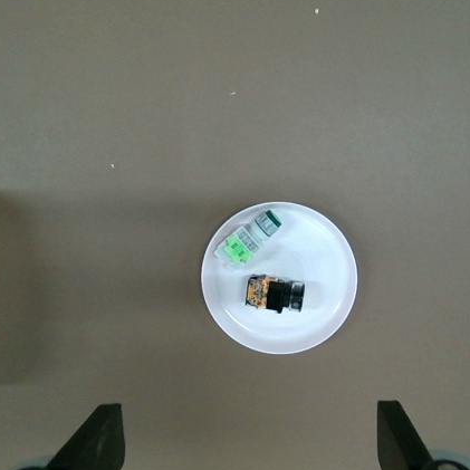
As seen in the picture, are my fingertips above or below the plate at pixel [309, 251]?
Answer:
Below
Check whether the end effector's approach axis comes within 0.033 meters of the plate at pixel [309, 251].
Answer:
No
